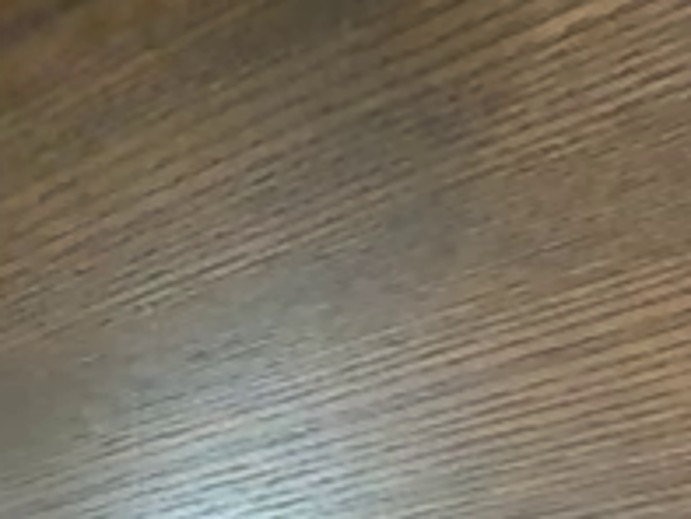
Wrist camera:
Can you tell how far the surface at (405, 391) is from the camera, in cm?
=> 18.0 cm
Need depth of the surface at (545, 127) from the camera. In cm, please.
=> 15.2 cm
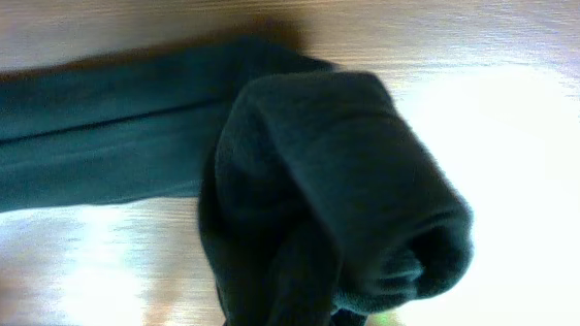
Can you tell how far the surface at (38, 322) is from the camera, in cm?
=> 31.1 cm
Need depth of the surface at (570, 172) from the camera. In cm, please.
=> 20.6 cm
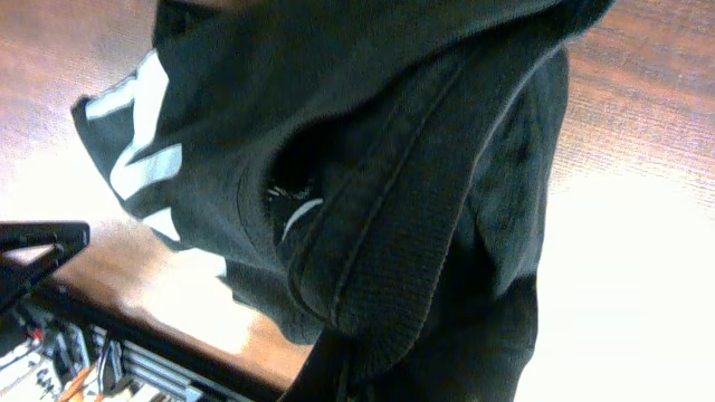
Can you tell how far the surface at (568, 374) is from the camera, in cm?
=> 23.6 cm
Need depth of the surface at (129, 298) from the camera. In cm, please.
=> 36.6 cm
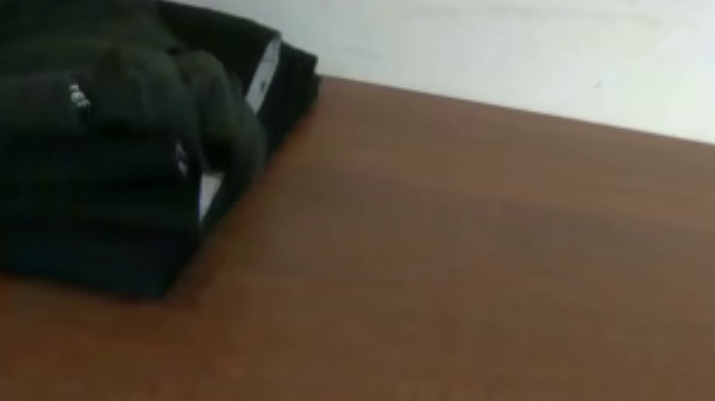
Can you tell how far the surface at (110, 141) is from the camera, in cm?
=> 38.9 cm
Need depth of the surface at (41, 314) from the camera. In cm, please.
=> 36.2 cm
